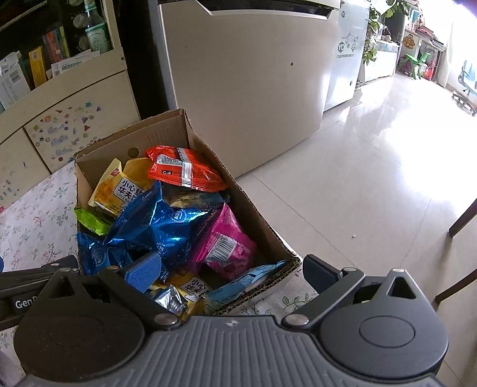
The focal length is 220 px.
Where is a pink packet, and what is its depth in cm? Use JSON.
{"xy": [226, 249], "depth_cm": 20.1}
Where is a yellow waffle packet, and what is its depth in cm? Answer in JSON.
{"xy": [118, 186], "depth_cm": 23.5}
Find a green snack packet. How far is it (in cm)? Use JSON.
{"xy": [91, 221], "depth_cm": 21.1}
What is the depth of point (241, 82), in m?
0.474
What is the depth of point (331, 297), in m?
0.067
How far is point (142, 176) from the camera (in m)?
0.279
